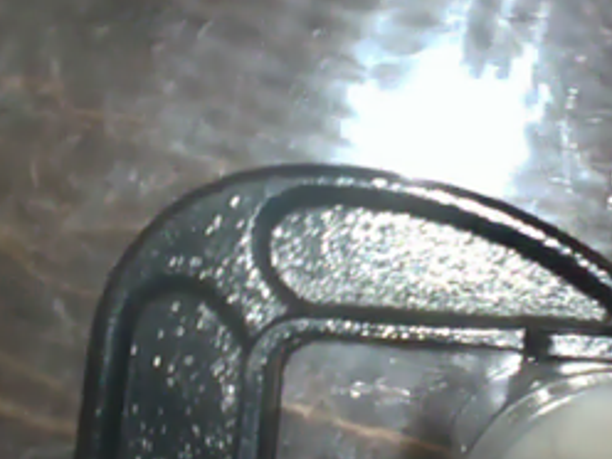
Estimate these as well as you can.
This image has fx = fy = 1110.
How far is the surface at (x=164, y=331) from me, looking through this camera? Give it in centimetres. Answer in JSON.

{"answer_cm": 26.5}

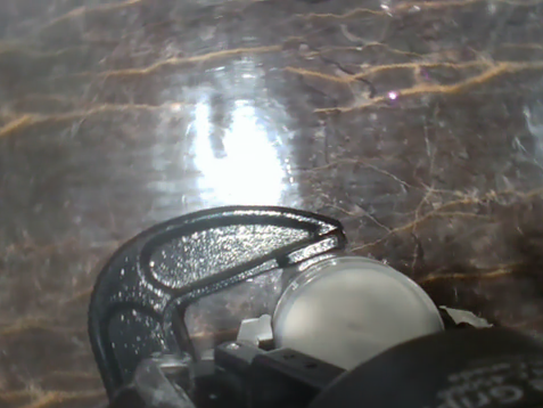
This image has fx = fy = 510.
How far is the surface at (x=92, y=103) from me, looking through this camera? Give it in centimetres. Answer in JSON.

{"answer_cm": 27.9}

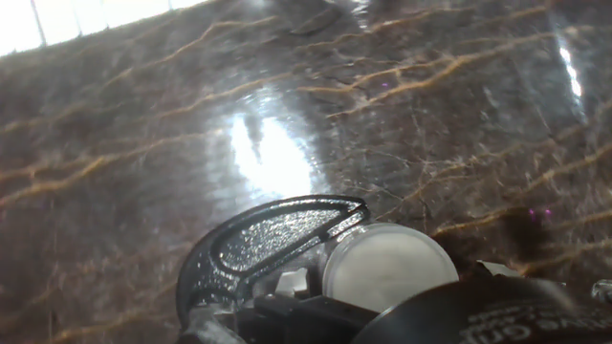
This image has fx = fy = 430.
How far is the surface at (x=546, y=184) from me, looking through this camera? Give it in centimetres. Answer in JSON.

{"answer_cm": 29.8}

